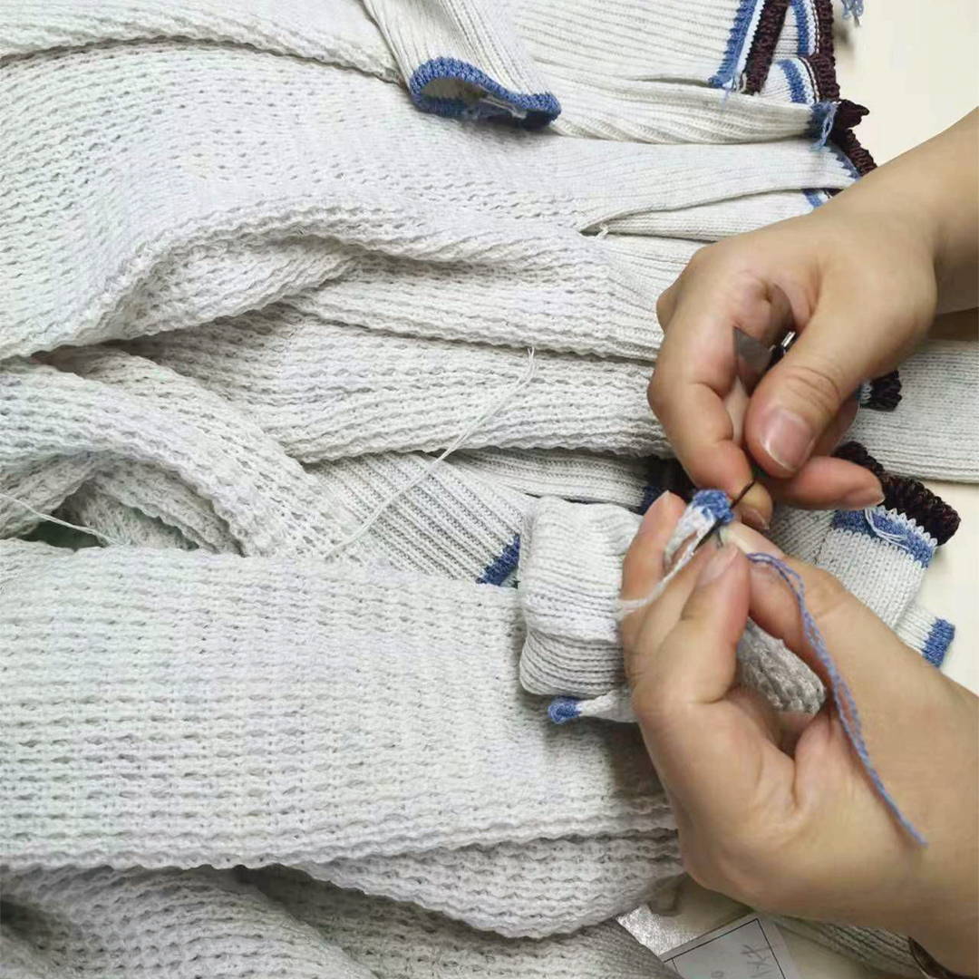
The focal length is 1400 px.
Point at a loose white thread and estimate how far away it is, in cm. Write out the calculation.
Pixel: (442, 456)
Opposite edges: (327, 558), (535, 366)
Span in pixels = √((535 - 327)² + (558 - 366)²) = 283 px
Physical span ≈ 9.3 cm
Depth = focal length · physical span / span in pixels = 1400 · 9.3 / 283 = 46.0 cm
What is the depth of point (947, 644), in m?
0.481
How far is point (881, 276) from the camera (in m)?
0.416
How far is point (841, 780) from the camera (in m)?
0.361
